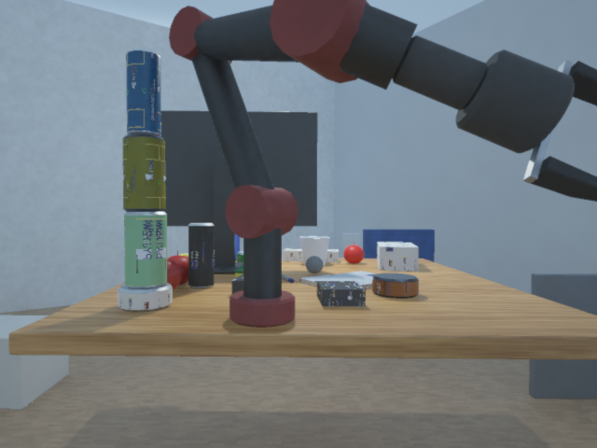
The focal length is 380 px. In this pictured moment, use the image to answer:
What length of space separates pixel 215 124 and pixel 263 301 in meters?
0.273

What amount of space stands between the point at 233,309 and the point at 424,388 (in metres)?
1.488

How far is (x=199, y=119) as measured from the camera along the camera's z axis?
101.8 centimetres

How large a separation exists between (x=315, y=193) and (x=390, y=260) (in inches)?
10.68

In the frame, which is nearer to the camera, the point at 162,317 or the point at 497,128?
the point at 497,128

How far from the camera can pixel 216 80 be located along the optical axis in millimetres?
569

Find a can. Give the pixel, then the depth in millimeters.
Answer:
(144,173), 587 millimeters

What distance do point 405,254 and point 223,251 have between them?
48.6 centimetres

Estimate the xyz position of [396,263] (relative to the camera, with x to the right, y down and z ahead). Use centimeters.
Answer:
(26.3, 10.7, 104.7)

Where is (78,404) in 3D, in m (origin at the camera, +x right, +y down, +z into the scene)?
(-0.887, 0.728, 1.496)

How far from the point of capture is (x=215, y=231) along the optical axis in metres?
1.005

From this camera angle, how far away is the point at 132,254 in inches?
23.04

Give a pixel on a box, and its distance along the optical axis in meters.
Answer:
[340,293], 0.643 meters

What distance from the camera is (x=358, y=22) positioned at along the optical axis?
316 millimetres

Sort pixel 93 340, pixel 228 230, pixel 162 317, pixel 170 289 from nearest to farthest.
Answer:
pixel 93 340 → pixel 162 317 → pixel 170 289 → pixel 228 230

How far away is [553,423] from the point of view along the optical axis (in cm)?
147.2

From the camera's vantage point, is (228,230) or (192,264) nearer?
(192,264)

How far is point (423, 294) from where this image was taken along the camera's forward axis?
0.751 meters

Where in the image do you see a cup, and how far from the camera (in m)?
(314, 247), 1.118 m

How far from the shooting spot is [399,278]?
720 mm
